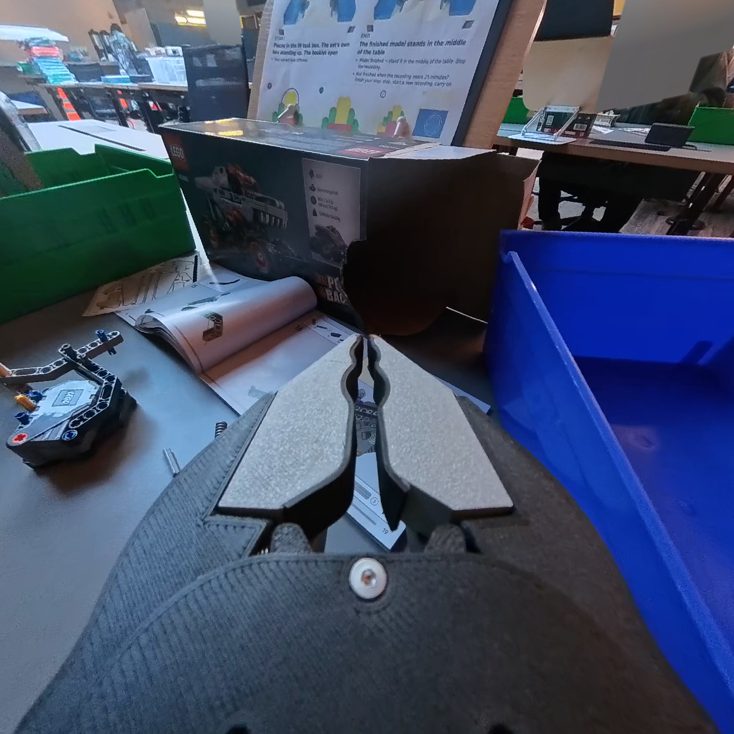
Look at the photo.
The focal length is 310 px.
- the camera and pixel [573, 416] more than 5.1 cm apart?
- Yep.
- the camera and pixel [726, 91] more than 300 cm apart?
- Nope.
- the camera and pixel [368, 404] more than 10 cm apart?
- Yep.
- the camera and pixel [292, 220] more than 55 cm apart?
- Nope.
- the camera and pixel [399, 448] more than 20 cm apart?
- Nope.
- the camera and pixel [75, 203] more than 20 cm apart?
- Yep.
